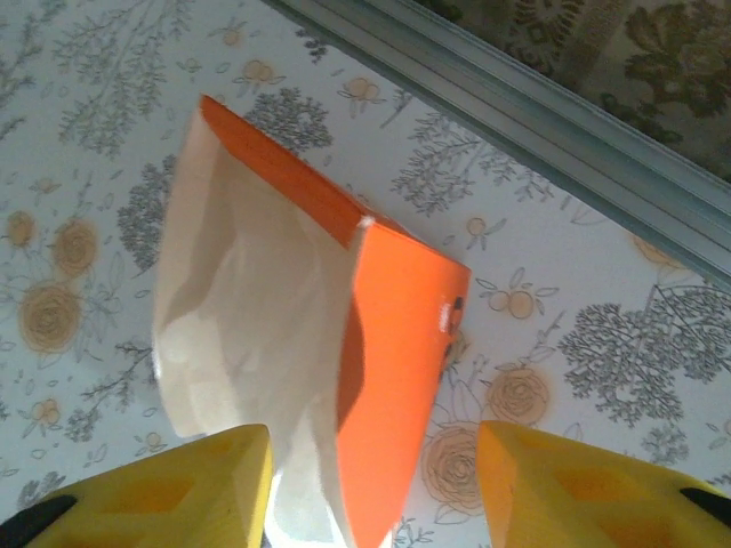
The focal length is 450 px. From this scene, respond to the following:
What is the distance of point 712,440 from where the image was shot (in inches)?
7.53

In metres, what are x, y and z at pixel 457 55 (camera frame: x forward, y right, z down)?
(0.225, 0.045, -0.111)

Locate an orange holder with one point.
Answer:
[394, 377]

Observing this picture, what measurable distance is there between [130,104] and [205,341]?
0.202m

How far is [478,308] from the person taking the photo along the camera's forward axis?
212 mm

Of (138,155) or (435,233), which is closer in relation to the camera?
(435,233)

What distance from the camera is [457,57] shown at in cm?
22.5

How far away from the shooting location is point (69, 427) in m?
0.242

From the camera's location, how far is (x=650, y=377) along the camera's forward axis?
19.7cm

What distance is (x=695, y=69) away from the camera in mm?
185

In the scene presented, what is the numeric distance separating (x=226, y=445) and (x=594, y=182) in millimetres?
199

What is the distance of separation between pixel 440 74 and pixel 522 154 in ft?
0.192

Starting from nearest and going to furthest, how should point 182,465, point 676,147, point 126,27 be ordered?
point 182,465
point 676,147
point 126,27

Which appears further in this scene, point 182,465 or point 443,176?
point 443,176

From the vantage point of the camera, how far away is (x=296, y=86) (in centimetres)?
23.7

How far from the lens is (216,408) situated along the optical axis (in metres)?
0.120

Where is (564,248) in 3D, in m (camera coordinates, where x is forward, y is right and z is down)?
(0.208, 0.092, -0.012)

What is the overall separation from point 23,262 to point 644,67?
342 millimetres
